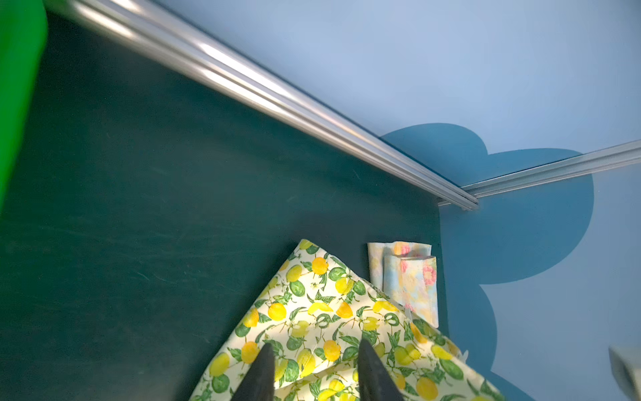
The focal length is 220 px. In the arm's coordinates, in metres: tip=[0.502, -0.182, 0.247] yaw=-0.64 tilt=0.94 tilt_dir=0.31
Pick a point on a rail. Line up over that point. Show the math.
Rail: at (242, 87)
Spot straight below the gripper: (200, 289)
Gap right in the image: about 0.004 m
Gap up in the image: about 0.215 m
Image right, in the arm's axes = (cos(yaw), sin(yaw)) = (cos(-0.64), sin(-0.64)) = (0.802, -0.597)
Image up, in the arm's axes = (-sin(yaw), cos(yaw)) = (0.597, 0.802)
Move = gap right * image right + gap up * image up = 0.004 * (0.802, -0.597) + 0.215 * (0.597, 0.802) = (0.132, 0.170) m
New position = tip + move = (0.502, -0.182) + (0.132, 0.170) = (0.634, -0.012) m
Distance to move = sqrt(0.132^2 + 0.170^2) = 0.215 m
Lined up to begin with (within 0.02 m)? 0.215 >= 0.02, so no
